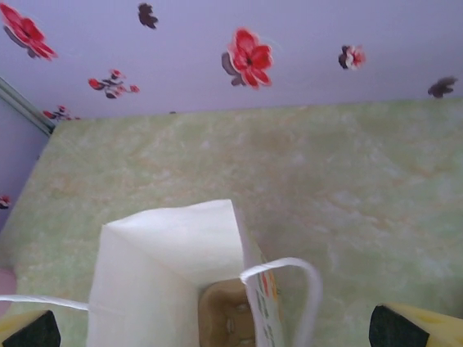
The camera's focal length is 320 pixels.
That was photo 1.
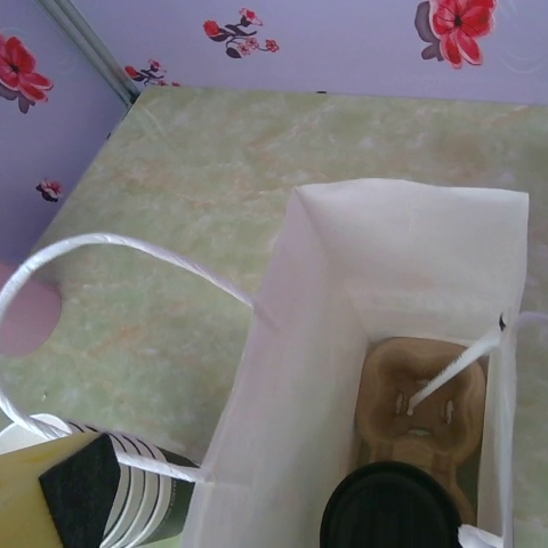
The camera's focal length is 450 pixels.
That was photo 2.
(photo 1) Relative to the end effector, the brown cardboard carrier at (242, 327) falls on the right.
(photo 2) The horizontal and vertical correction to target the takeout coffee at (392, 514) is 1.5 inches right and 6.7 inches down.
